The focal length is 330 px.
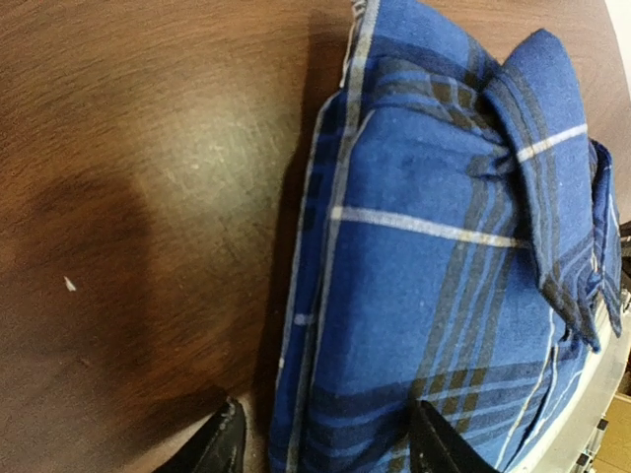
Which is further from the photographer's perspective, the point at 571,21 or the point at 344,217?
the point at 571,21

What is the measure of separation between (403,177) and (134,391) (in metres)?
0.100

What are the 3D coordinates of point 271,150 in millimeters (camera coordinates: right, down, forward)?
(-16, -29, 97)

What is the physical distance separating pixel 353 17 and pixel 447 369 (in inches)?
5.07

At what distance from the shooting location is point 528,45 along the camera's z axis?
0.091 meters

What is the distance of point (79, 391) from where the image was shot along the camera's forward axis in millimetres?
75

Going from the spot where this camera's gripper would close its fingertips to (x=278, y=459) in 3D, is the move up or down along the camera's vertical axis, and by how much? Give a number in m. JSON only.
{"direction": "down", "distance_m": 0.019}

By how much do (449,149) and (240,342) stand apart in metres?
0.086

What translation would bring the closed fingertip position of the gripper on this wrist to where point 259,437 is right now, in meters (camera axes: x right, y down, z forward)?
(-0.025, 0.017, 0.014)

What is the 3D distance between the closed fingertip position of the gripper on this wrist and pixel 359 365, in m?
0.026

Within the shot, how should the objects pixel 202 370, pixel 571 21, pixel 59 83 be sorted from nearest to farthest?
pixel 59 83 < pixel 202 370 < pixel 571 21

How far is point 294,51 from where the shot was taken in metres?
0.095

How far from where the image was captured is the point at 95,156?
0.072 metres

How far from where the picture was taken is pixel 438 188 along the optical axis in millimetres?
85

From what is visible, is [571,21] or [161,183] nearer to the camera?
[161,183]

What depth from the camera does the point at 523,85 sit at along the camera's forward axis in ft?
0.300

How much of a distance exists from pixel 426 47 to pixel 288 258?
0.267 ft

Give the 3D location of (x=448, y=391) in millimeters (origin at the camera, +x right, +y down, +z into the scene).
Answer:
(41, 48, 98)

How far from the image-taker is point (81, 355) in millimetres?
75

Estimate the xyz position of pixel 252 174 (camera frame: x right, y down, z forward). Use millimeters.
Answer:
(-21, -21, 95)

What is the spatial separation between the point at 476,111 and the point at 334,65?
0.050 metres

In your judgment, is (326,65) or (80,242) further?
(326,65)

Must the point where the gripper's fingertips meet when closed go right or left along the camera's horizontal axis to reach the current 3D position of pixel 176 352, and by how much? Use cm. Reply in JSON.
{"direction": "left", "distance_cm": 4.5}

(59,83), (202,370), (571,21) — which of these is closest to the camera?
(59,83)

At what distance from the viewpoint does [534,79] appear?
0.300 ft

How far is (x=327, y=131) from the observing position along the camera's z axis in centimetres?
9.2

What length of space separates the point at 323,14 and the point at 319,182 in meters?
0.065
